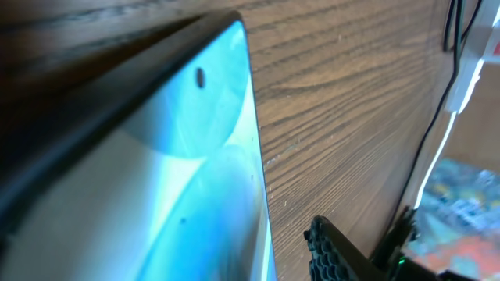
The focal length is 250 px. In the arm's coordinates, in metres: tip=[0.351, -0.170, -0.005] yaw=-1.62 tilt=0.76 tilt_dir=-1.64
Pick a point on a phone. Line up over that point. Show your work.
Phone: at (148, 211)
Where the gripper would land: (247, 230)
Error right in the picture ≈ -0.035 m
Error up in the picture ≈ 0.033 m
Picture right, in the arm's axes = (cos(yaw), sin(yaw)) = (cos(-1.62), sin(-1.62)) = (-0.049, -0.999)
Picture up, in the arm's axes = (-sin(yaw), cos(yaw)) = (0.999, -0.049)
Move = error right × picture right + error up × picture up = -0.035 × (-0.049, -0.999) + 0.033 × (0.999, -0.049) = (0.035, 0.033) m
Target = tip + move = (0.351, -0.170) + (0.035, 0.033) = (0.386, -0.137) m
Distance to move = √(0.035² + 0.033²) = 0.048 m
Lined up before the move (within 0.02 m)? 0.048 ≥ 0.02, so no
